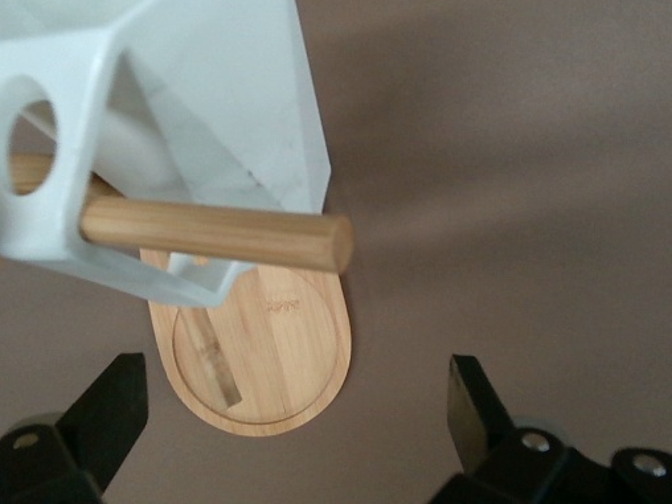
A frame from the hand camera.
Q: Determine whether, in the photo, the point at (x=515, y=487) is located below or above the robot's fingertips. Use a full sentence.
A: The point at (x=515, y=487) appears below the robot's fingertips in the photo.
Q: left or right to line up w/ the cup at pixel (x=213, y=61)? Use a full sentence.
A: Compared with the jaws, the cup at pixel (x=213, y=61) is off to the left.
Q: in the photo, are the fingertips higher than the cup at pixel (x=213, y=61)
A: No.
